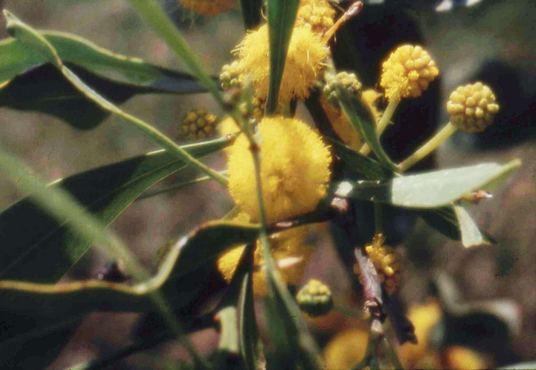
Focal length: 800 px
> For this image, determine the depth of the fluffy yellow flower ball at pixel (280, 169).
77 millimetres
> Give me the depth of the spot at pixel (275, 314).
64 millimetres
> Estimate the camera's range to the spot at pixel (239, 195).
77 millimetres
> What depth would a depth sensor at the camera report for the spot at pixel (414, 2)?
100 millimetres
